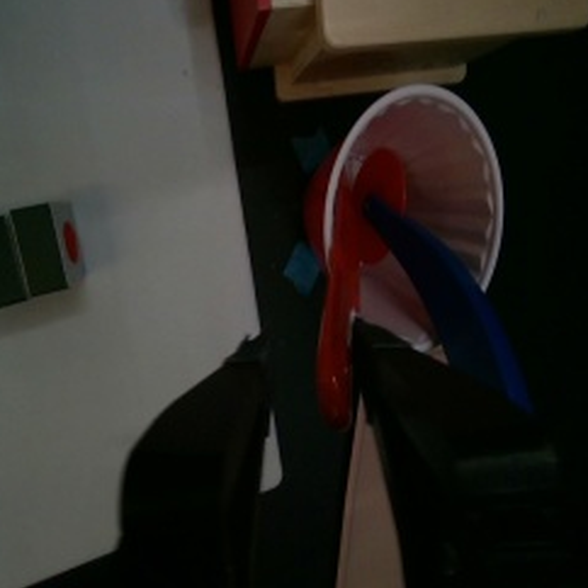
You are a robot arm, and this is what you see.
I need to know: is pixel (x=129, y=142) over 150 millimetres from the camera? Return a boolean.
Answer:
true
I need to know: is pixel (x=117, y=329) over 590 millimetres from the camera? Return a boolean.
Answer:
false
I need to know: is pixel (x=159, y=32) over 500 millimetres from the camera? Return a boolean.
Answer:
false
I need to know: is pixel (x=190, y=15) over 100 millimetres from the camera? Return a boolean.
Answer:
true
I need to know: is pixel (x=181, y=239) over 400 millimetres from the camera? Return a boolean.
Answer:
false
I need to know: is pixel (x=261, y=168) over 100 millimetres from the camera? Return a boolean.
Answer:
true
